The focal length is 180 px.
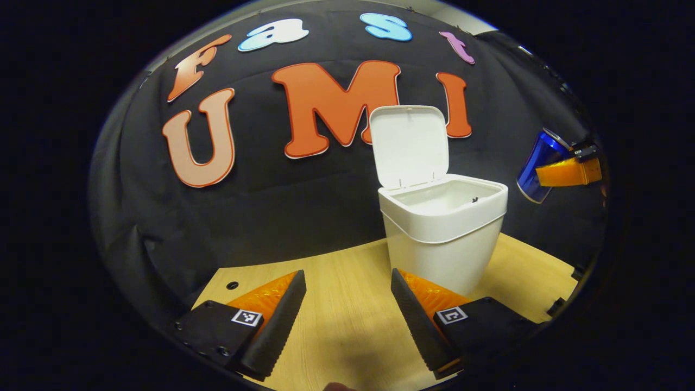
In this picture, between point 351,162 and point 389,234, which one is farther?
point 351,162

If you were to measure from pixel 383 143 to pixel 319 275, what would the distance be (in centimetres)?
44.7

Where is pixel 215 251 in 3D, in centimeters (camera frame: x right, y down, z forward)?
(-46.2, 21.0, 45.6)

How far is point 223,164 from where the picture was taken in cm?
36.1

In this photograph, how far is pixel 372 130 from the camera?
31.6cm

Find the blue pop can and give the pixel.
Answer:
(540, 161)

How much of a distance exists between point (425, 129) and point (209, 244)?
2.420ft

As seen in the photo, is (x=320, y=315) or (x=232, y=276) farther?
(x=232, y=276)

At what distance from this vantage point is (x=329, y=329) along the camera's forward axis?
27.5 centimetres

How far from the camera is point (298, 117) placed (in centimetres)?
37.4

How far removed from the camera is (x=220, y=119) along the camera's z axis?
31.1 cm

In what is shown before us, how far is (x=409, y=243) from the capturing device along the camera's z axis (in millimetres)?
241

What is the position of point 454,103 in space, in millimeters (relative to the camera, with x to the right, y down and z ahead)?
(375, -379, 435)

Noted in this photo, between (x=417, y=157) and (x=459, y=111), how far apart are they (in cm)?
36.6

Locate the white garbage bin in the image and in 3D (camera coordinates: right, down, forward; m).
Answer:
[442,239], at (0.123, 0.059, 0.195)

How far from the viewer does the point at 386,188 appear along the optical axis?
1.172 feet

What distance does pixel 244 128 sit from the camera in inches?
13.69

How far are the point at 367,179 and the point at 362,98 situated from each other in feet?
0.853

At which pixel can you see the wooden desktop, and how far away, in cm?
[336,326], 28.4 cm
